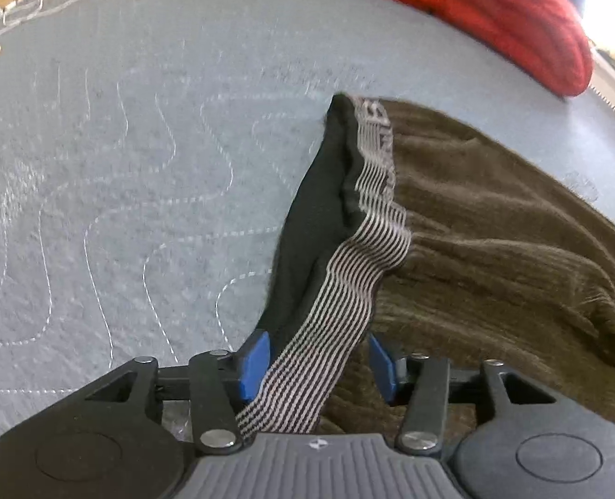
From this vantage point, how far off is pixel (246, 209)?
1) 41.9 centimeters
2) 70.6 centimeters
3) 24.8 centimeters
3)
What's the depth to pixel (560, 128)?
1) 52.5 centimeters
2) 90.3 centimeters
1)
Kindly provide the distance between pixel (529, 196) and pixel (42, 305).
1) 28.5 centimeters
2) 46.0 centimeters
3) 120.6 centimeters
4) 74.5 centimeters
2)
Would you say pixel (49, 103) sits under 60 centimeters away from the camera?
1) No
2) Yes
2)
Pick the farther one: pixel (42, 305) or pixel (529, 196).
1) pixel (42, 305)
2) pixel (529, 196)
2)
